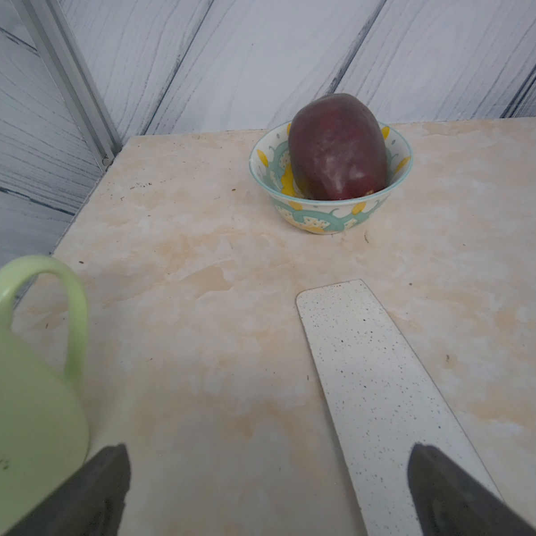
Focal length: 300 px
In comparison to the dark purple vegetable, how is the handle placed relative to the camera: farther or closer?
closer

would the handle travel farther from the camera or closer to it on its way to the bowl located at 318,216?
farther

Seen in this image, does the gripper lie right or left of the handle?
right

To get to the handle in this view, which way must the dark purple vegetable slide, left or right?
left

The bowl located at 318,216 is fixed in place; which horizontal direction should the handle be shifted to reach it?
right

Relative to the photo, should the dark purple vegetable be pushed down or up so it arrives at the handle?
down

